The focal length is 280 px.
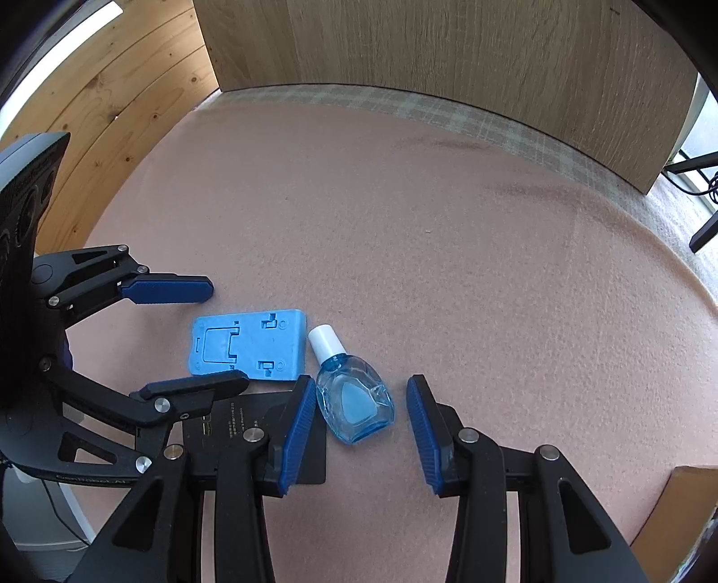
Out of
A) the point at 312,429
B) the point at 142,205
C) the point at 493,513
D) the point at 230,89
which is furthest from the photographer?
the point at 230,89

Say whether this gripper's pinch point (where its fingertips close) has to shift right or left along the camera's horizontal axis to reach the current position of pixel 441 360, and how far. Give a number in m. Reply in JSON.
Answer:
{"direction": "right", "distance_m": 0.038}

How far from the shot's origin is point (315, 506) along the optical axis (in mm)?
115

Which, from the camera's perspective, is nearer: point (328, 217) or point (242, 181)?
point (328, 217)

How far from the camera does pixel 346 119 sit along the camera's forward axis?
196 mm

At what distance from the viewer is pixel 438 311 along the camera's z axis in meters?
0.135

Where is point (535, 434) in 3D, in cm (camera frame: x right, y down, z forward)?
(8.6, 6.0, 10.7)

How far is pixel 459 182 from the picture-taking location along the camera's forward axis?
0.156 m

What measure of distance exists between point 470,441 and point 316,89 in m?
0.331

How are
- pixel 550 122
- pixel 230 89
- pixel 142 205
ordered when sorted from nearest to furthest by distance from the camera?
pixel 550 122
pixel 142 205
pixel 230 89

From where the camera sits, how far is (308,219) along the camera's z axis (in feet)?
0.544

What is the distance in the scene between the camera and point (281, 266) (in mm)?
159

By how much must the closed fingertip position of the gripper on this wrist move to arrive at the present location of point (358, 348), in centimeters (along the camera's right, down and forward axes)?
(-0.2, -1.8, 0.7)

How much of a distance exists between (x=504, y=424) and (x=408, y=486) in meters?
0.054

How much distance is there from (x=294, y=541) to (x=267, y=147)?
0.287 m

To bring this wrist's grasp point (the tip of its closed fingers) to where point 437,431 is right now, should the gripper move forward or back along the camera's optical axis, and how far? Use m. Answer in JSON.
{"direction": "back", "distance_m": 0.050}

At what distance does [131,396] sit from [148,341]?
0.335 feet

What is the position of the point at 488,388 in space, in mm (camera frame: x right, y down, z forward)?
(61, 37, 119)

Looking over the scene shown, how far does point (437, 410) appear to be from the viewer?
0.295 ft

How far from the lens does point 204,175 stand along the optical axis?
0.209m

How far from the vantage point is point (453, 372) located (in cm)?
12.5

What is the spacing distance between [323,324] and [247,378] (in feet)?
0.161

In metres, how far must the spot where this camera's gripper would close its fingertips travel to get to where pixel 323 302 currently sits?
0.049

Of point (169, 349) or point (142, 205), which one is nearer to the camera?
point (169, 349)

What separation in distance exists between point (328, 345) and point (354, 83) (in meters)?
0.267

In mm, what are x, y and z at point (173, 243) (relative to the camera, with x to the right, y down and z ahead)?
(-155, -56, 187)

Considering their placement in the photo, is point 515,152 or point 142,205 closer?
point 515,152
